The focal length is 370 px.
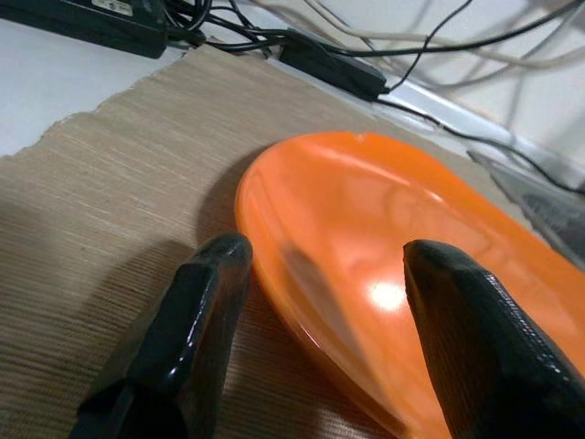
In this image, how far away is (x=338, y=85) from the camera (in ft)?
1.456

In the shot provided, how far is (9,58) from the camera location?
184 mm

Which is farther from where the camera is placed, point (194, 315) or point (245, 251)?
point (245, 251)

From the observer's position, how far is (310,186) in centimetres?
19.7

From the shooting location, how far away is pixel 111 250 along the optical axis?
0.114 metres

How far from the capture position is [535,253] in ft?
0.827

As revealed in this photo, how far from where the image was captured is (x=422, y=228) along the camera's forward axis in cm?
22.8

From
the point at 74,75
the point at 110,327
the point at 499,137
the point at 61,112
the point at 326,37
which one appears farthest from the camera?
the point at 499,137

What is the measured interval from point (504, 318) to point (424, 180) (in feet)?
0.698

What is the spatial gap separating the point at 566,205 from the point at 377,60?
0.990ft

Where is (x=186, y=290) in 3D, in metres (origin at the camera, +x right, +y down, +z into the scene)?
(-0.020, 0.013, 0.069)

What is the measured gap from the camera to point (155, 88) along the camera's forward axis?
8.78 inches

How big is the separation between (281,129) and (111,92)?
0.347 feet

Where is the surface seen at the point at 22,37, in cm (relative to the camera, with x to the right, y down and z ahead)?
(-15.3, -10.5, 20.7)

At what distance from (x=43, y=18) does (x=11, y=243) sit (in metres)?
0.189

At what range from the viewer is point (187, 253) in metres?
0.125

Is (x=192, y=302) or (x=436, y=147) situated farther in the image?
(x=436, y=147)
